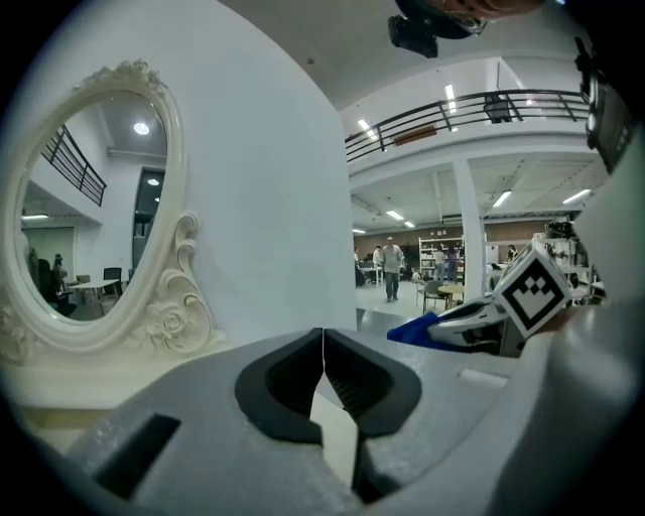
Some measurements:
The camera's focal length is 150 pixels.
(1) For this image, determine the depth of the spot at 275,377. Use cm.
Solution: 5.7cm.
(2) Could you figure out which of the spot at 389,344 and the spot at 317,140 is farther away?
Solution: The spot at 317,140.
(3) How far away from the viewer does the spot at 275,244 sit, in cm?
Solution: 47.1cm.
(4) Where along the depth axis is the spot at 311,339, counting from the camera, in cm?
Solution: 9.0cm.
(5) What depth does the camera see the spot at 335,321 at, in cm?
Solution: 67.6cm.
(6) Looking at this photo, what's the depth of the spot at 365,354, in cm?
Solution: 6.7cm.
